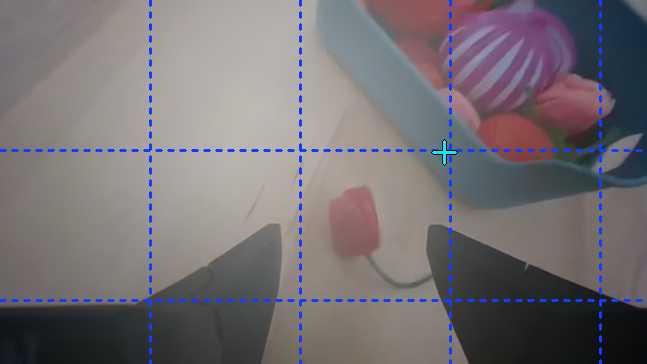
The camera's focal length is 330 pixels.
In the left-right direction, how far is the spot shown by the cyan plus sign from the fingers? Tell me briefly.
Something like 1.5 inches right.

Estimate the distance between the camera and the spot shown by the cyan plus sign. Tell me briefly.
Around 5.3 inches.

